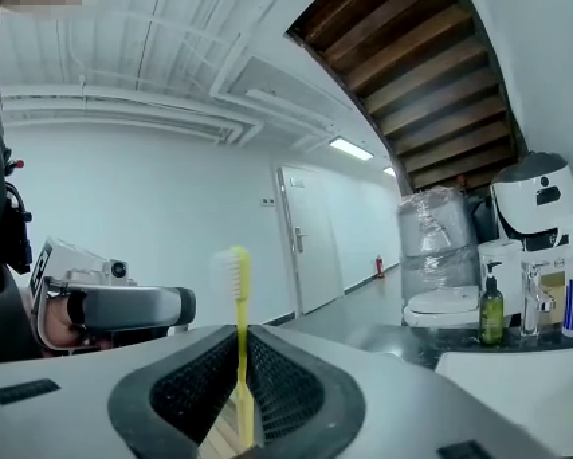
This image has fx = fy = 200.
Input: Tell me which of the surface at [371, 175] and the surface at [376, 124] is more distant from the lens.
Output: the surface at [371, 175]
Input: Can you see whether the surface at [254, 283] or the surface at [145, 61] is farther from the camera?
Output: the surface at [254, 283]
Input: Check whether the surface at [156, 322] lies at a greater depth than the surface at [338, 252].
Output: no
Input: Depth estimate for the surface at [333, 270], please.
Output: 3.08 m
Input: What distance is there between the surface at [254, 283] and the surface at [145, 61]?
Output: 2.47 m
